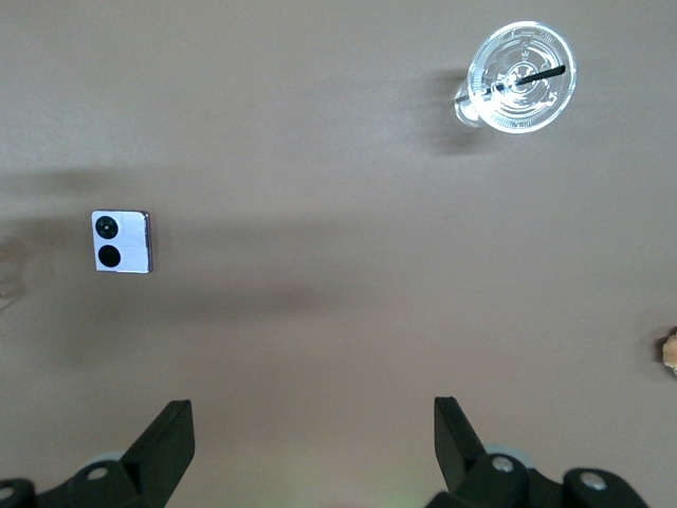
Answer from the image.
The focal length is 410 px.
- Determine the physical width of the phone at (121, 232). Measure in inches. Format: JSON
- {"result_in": 3.1}
